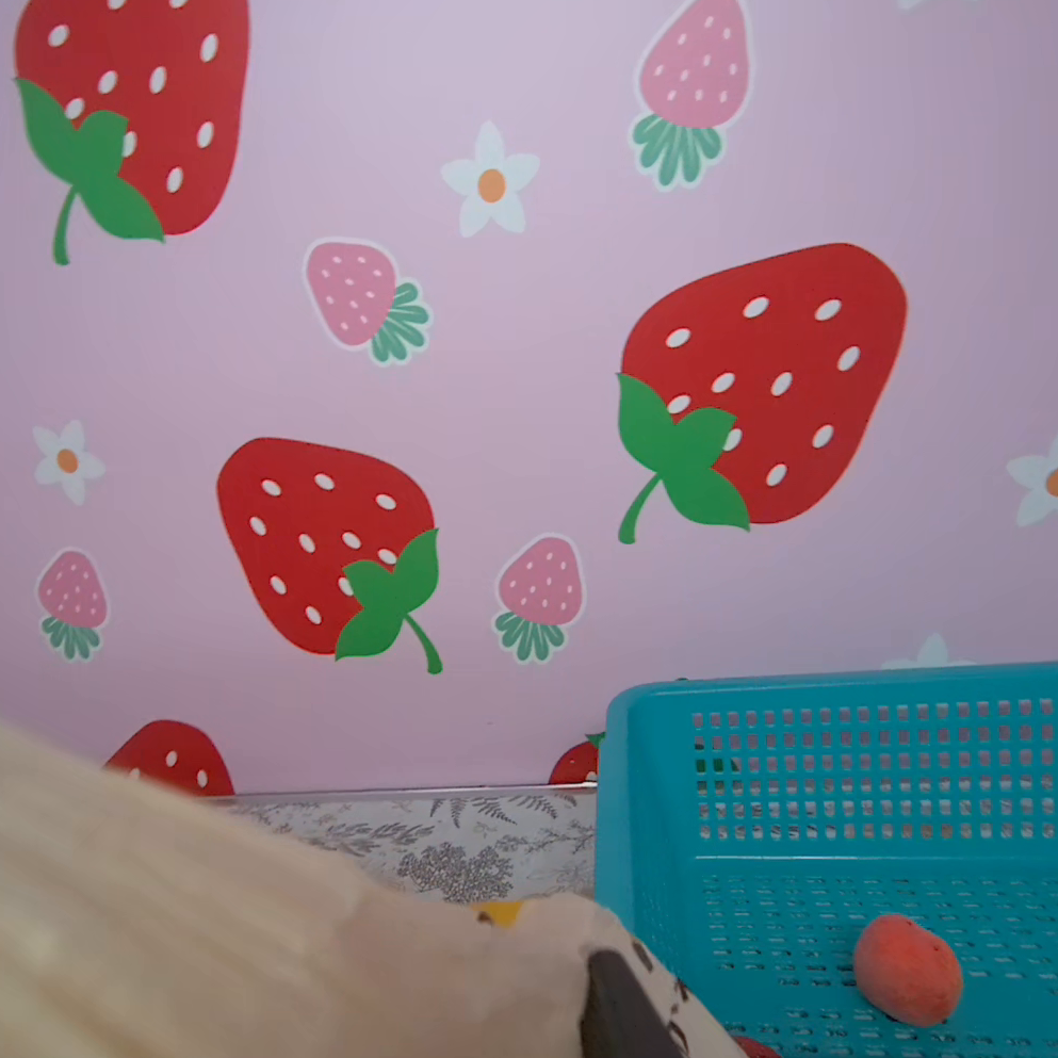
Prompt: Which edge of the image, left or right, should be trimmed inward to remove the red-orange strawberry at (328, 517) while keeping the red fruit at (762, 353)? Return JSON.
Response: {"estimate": "left"}

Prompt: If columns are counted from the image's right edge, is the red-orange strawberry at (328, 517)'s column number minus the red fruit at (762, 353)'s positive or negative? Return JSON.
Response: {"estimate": "positive"}

